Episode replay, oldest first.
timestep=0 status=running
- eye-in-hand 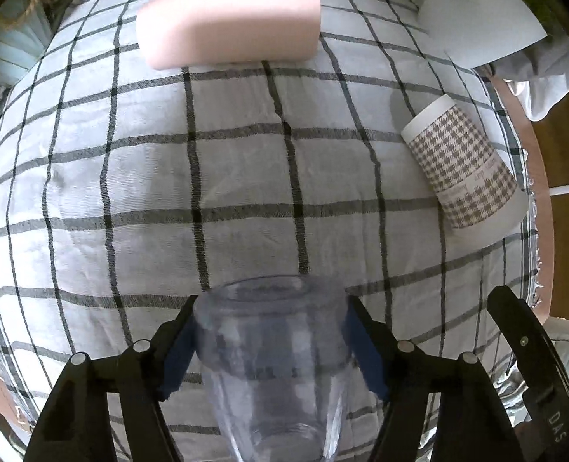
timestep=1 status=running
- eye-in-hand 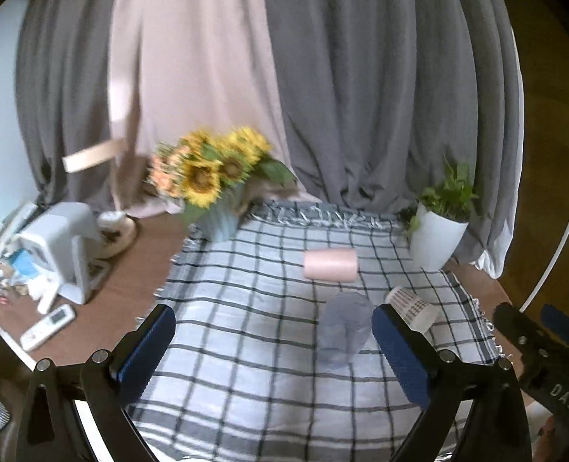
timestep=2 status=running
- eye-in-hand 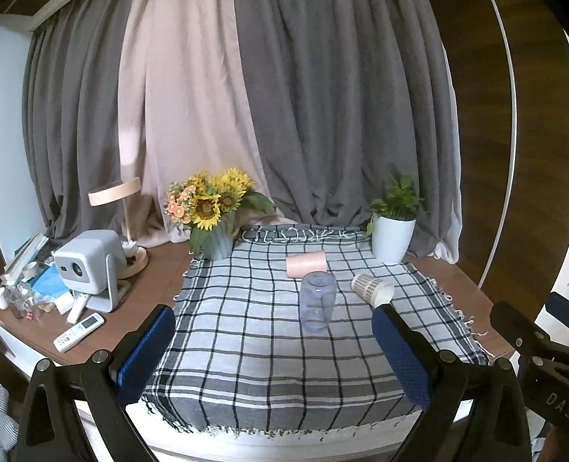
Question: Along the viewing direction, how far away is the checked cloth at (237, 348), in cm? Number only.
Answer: 42.2

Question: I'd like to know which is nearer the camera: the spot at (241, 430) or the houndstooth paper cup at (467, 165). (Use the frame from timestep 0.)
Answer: spot at (241, 430)

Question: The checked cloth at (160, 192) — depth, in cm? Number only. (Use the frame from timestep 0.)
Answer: 12.6

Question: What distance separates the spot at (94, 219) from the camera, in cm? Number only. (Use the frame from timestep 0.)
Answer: 11.7

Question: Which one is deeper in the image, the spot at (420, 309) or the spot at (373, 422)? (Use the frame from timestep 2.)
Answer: spot at (420, 309)

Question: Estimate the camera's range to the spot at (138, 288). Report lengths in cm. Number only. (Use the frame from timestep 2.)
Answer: 58.2

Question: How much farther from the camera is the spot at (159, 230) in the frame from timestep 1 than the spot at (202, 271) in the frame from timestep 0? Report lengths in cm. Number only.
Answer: 49.6

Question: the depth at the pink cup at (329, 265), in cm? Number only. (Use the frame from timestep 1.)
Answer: 45.8

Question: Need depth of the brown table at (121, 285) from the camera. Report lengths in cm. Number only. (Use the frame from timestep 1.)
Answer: 43.0

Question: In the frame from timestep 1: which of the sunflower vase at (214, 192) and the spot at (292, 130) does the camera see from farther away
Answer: spot at (292, 130)

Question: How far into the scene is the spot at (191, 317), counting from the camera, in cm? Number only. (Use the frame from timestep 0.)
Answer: 9.5

